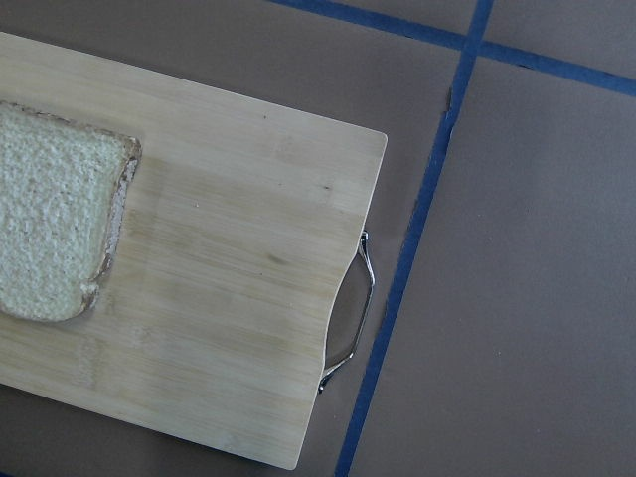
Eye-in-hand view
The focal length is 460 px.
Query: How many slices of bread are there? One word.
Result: One
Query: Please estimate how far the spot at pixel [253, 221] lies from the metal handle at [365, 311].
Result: Around 100 millimeters.
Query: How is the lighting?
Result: The lighting is rather dim, but the objects are still clear.
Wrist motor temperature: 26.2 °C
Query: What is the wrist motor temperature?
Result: 26.2 °C
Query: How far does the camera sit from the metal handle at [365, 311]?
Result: Approximately 322 millimeters.
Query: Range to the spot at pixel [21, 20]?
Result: Somewhere near 321 millimeters.
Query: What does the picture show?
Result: A slice of bread lies on a wooden cutting board with a metal handle, on a brownish-grey surface marked with blue lines.
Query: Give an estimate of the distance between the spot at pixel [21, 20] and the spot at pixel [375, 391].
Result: It's about 362 millimeters.
